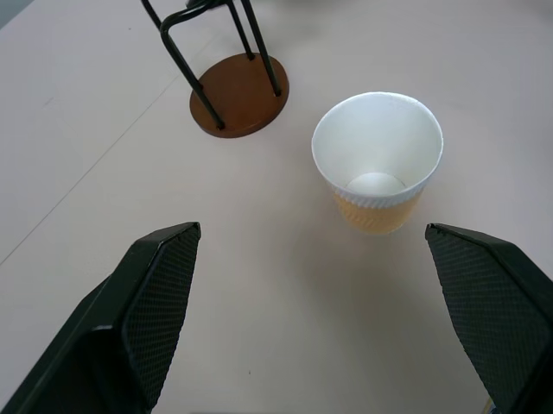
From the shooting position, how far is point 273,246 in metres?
0.265

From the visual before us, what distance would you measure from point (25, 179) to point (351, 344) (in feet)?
1.279

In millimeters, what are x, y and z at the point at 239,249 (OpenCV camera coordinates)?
(-29, 33, 271)

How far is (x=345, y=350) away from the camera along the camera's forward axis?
22.2 centimetres

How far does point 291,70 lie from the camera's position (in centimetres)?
34.1

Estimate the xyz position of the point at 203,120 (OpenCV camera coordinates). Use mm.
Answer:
(-72, -87, 336)

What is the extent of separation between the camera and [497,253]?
0.073 metres

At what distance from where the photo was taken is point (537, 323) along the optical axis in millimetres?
60

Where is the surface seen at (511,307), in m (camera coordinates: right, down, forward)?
(0.046, 0.020, 0.066)

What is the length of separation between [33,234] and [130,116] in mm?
159

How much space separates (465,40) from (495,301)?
0.310 meters

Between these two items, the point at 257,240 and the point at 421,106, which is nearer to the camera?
the point at 421,106

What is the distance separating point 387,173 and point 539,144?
10.8cm

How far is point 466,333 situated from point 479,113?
0.784 feet

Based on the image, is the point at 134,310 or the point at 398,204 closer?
the point at 134,310

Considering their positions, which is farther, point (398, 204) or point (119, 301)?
point (398, 204)

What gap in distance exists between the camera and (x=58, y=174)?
0.371 metres

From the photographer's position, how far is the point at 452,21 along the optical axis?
1.024ft

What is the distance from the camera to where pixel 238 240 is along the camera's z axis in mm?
275

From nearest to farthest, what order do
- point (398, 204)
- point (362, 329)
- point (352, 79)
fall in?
point (398, 204)
point (362, 329)
point (352, 79)

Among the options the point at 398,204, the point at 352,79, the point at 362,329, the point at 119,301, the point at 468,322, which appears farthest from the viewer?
the point at 352,79

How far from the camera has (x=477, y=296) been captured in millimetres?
78

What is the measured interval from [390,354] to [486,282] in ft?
0.530
